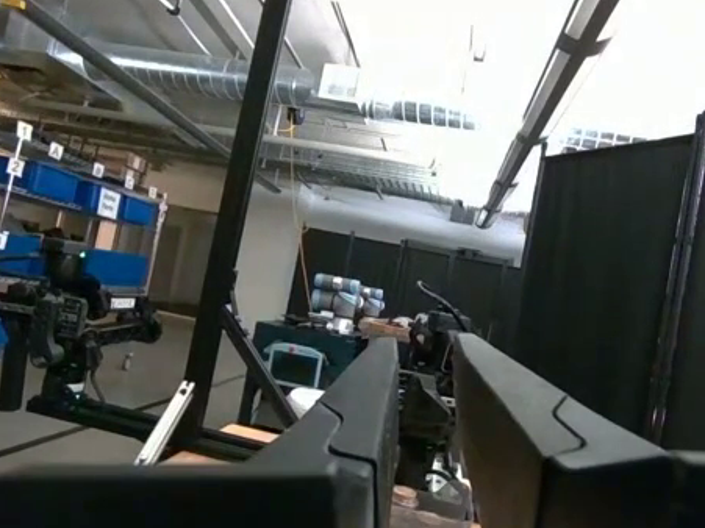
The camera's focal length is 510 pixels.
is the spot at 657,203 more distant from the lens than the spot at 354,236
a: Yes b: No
b
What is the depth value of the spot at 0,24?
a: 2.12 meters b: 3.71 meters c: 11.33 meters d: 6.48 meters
b
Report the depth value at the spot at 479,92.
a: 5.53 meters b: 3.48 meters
b
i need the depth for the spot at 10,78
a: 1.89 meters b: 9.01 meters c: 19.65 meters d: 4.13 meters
d
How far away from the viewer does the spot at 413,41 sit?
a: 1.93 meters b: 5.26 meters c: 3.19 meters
c
